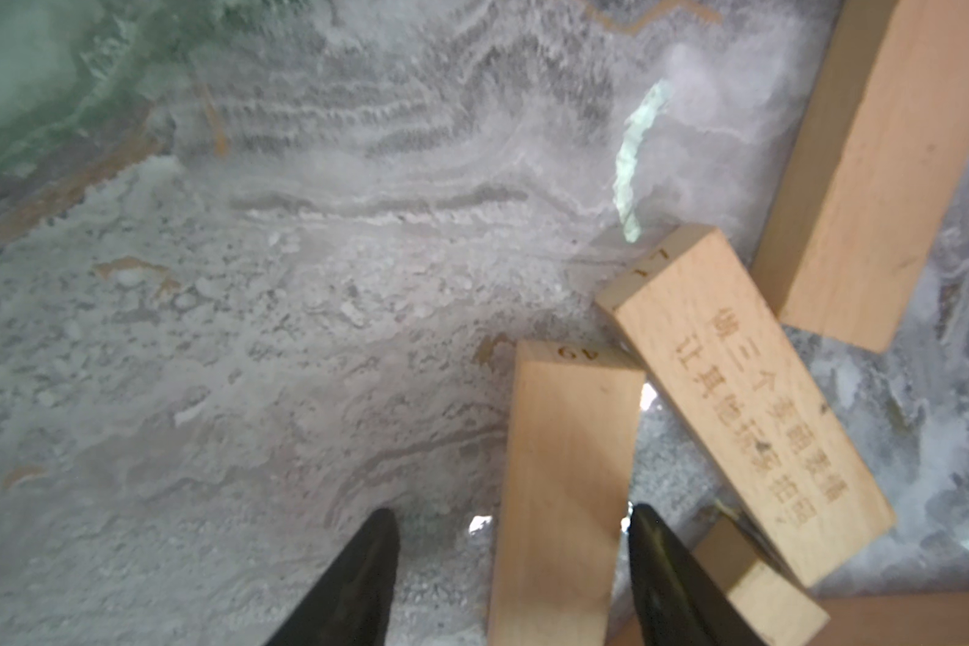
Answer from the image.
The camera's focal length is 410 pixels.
(1) Which ways, and how much each, should the gripper shift so its fingertips land on the wooden block @ (935, 12)?
Solution: right: 73 millimeters, up: 96 millimeters, forward: 21 millimeters
(2) In the image, to point at the wood block @ (577, 386), up or down for the end effector?
Solution: up
(3) quick check: the wood block @ (577, 386) left or right of the tool tip
Solution: right
(4) How far is the wood block @ (577, 386) from me, looking through this camera?
Solution: 79 millimeters
